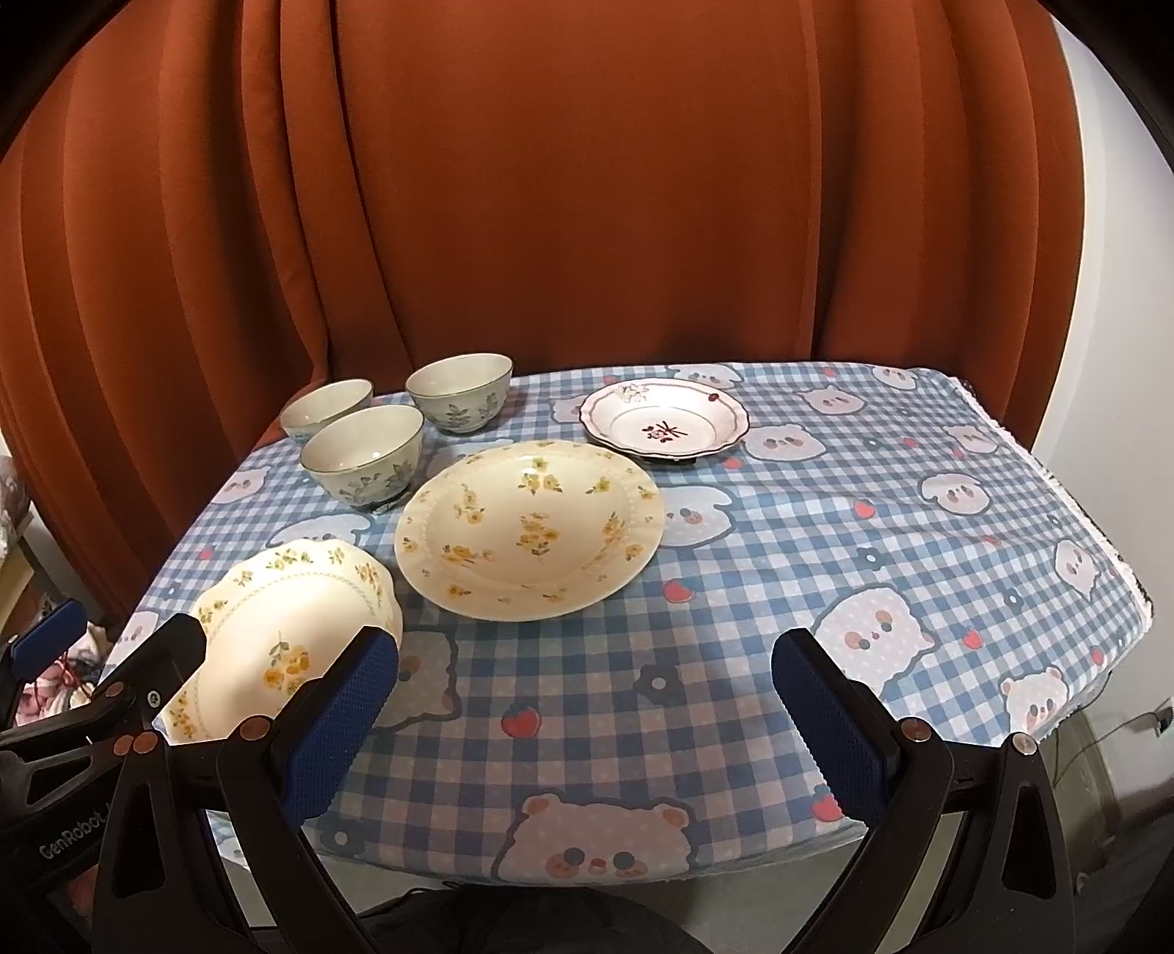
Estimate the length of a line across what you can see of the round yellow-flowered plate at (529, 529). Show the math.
Real size: about 20.0 cm
Opposite edges: (395, 552), (663, 510)
Size in the image = sqrt((663 - 395)^2 + (552 - 510)^2) = 271 px
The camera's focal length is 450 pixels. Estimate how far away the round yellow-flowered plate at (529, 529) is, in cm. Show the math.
Depth = focal length * real size / size in the image = 450 * 20.0 / 271 = 33.2 cm
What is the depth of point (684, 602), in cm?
30.4
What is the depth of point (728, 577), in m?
0.32
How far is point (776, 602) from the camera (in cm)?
29.7
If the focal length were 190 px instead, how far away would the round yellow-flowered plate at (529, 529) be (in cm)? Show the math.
Depth = focal length * real size / size in the image = 190 * 20.0 / 271 = 14.0 cm
